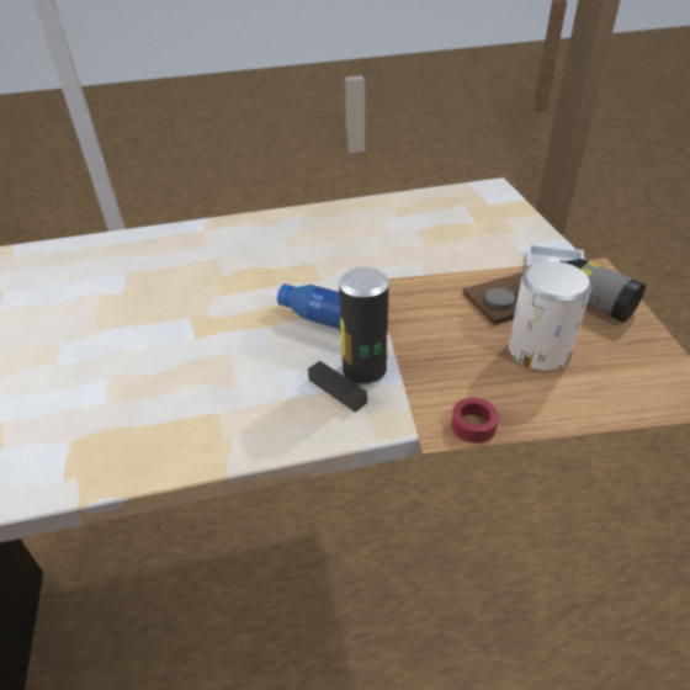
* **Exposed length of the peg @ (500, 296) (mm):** 7
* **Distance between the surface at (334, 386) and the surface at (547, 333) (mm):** 245
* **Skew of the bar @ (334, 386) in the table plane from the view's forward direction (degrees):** 44
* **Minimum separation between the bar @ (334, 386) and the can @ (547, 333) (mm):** 190
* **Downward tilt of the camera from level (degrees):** 41
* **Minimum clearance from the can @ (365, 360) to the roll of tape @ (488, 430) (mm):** 95
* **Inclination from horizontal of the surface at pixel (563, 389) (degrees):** 0
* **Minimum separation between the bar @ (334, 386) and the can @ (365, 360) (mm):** 10
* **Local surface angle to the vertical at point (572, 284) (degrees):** 90
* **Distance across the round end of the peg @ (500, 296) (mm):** 38
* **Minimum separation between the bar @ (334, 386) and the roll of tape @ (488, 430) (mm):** 95
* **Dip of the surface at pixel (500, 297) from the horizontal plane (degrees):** 0
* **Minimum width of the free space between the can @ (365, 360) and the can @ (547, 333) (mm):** 152
